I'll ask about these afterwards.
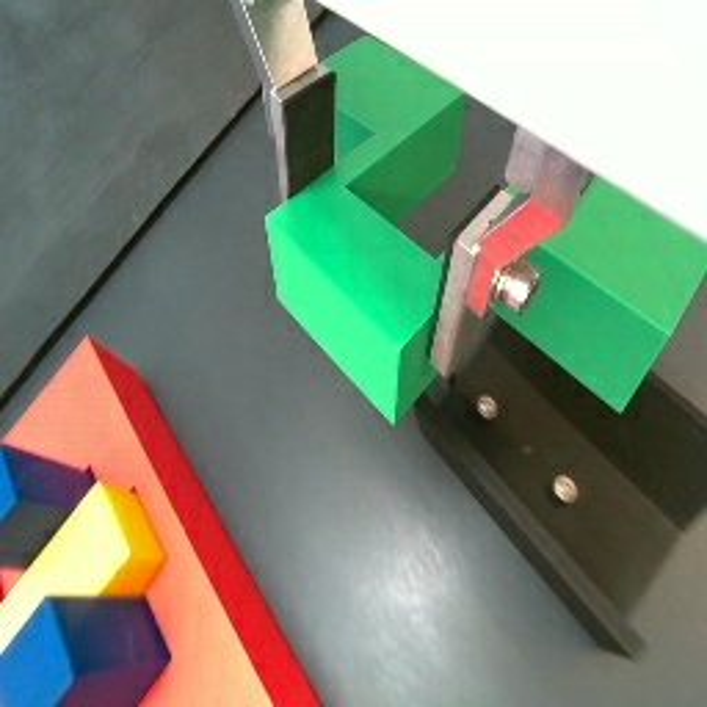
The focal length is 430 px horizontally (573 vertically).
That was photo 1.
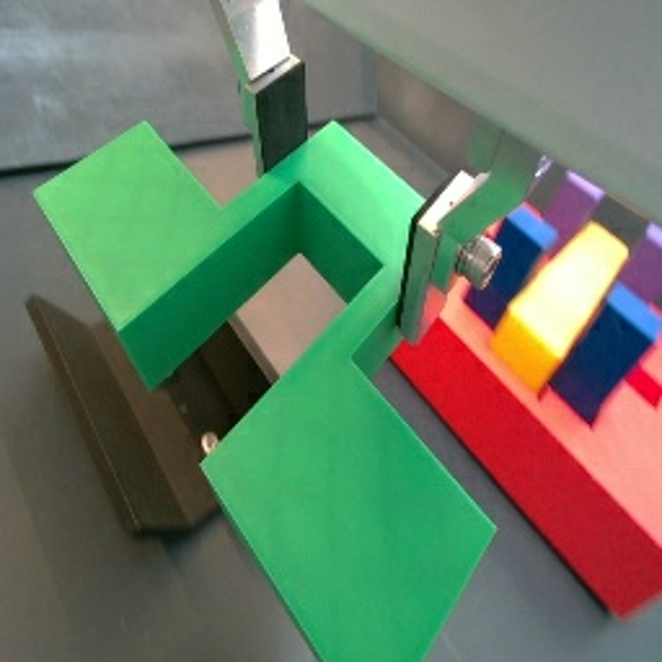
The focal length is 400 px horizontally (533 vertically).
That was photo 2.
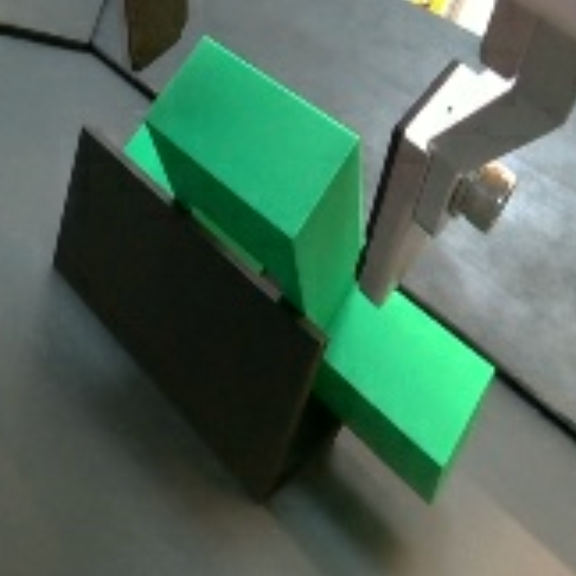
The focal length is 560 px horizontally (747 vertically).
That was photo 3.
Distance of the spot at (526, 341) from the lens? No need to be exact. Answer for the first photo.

About 24 cm.

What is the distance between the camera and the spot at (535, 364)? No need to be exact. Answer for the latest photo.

The spot at (535, 364) sits about 37 cm away.

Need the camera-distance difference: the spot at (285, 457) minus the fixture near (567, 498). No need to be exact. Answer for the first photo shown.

6 cm behind.

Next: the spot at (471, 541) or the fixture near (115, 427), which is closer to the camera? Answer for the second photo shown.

That would be the spot at (471, 541).

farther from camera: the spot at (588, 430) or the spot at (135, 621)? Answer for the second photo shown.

I think the spot at (588, 430).

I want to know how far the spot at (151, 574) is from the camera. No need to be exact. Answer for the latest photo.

Depth: 15 cm.

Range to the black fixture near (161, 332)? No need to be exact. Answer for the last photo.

20 cm.

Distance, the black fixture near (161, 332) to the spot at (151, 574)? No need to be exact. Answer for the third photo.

About 7 cm.

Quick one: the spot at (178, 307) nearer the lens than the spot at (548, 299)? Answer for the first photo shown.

No

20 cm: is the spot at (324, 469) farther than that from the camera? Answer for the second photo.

No

